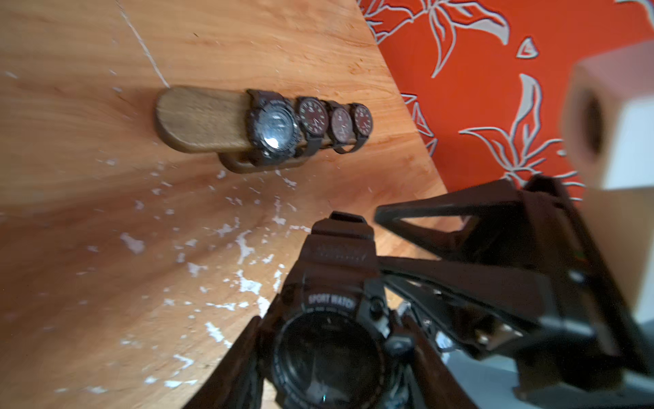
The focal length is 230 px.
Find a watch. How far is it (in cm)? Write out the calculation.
Position in the image: (273, 130)
Endpoints: (247, 128), (297, 124)
Apparent size = √((297 − 247)² + (128 − 124)²) = 50 px
Physical size ≈ 4.9 cm
Distance = focal length × physical size / apparent size = 230 × 4.9 / 50 = 22.5 cm
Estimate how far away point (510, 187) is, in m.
0.157
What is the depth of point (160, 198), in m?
0.223
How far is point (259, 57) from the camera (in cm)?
35.9
